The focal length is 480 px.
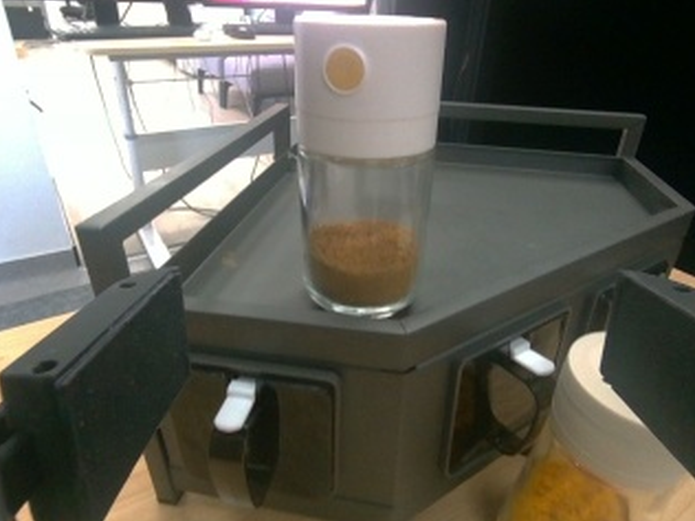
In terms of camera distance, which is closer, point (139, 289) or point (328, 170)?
point (139, 289)

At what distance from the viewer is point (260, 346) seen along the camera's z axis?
0.674ft

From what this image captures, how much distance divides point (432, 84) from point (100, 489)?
6.51 inches

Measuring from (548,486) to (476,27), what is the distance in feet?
5.01

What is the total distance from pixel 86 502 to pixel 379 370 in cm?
14.5

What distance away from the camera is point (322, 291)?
0.716 ft

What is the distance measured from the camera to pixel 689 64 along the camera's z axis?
101.0 centimetres

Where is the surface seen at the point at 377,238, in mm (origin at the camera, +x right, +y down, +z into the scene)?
(13, -9, 200)

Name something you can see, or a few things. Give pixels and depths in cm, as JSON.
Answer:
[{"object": "brown-spice jar", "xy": [366, 161], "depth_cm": 18.2}, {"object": "orange-spice jar", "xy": [592, 458], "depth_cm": 18.9}]

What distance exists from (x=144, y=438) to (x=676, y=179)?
127.8cm

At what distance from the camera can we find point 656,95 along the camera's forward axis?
3.537 feet

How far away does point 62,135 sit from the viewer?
284.8cm

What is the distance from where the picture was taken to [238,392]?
20.7 cm

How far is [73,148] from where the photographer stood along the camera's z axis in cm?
265.6

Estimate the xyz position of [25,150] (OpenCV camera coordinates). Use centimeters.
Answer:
(-94.4, -32.3, 140.0)

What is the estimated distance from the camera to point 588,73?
1.22 m

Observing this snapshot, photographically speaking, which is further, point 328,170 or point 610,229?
point 610,229

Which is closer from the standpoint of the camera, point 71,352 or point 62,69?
point 71,352
